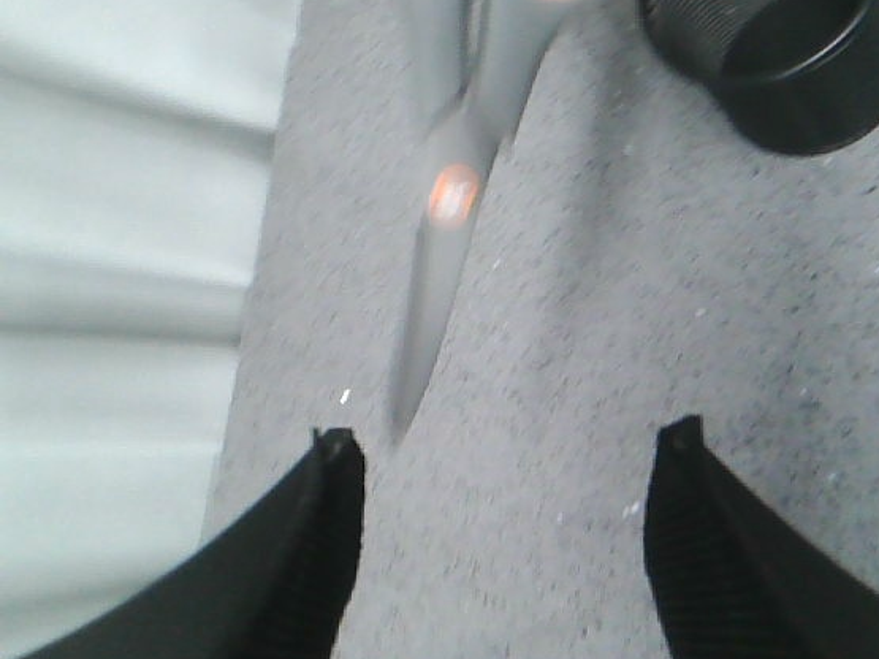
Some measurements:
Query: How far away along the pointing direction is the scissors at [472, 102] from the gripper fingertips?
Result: 0.097 metres
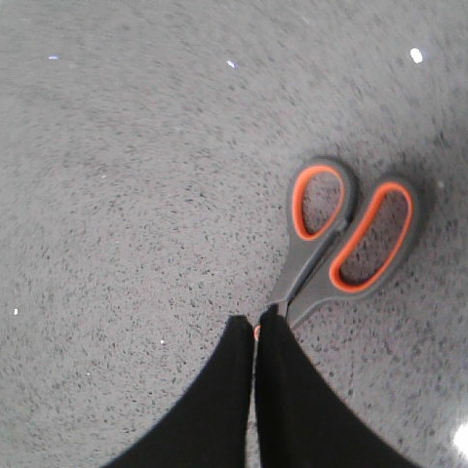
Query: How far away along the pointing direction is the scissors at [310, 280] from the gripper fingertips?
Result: 0.142 metres
